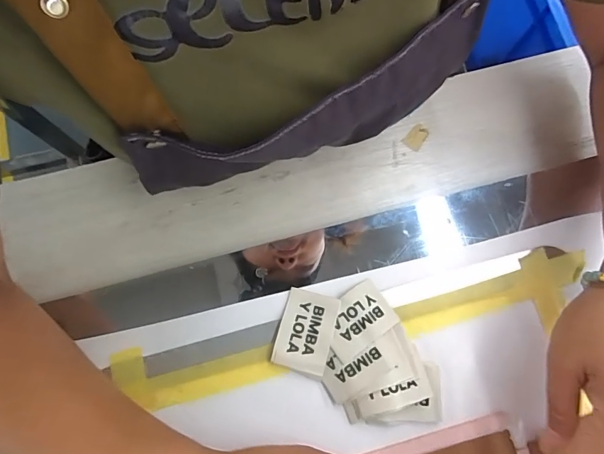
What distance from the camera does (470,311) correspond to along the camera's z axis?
1.044ft

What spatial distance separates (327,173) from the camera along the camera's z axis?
1.179 ft

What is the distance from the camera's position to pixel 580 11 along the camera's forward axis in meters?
0.32

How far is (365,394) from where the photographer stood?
289mm

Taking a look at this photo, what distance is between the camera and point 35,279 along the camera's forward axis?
1.072ft

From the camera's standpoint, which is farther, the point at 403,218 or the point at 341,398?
the point at 403,218

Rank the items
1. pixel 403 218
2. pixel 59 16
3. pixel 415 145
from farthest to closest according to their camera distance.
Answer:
pixel 415 145 → pixel 403 218 → pixel 59 16

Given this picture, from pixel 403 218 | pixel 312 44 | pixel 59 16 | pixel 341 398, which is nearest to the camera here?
pixel 59 16

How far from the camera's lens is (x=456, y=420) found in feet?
0.97

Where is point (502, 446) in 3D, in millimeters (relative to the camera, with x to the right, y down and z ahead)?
(151, 165, 297)

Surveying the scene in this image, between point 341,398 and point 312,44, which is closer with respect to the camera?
point 312,44

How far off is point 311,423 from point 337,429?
20 millimetres

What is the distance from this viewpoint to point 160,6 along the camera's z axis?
18.7 centimetres

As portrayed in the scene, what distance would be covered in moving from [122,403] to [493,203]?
0.32 meters

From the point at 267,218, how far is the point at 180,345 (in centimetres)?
12.5

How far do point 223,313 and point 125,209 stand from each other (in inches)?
5.09

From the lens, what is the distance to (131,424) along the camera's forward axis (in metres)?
0.24

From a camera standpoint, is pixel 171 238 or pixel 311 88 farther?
pixel 171 238

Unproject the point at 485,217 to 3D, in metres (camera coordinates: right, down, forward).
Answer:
(0.155, -0.008, 0.335)

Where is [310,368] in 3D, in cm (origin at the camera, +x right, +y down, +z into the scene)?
(0.7, 10.6, 29.8)

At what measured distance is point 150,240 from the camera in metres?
0.34

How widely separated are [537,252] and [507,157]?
96 millimetres

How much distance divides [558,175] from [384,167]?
158 mm
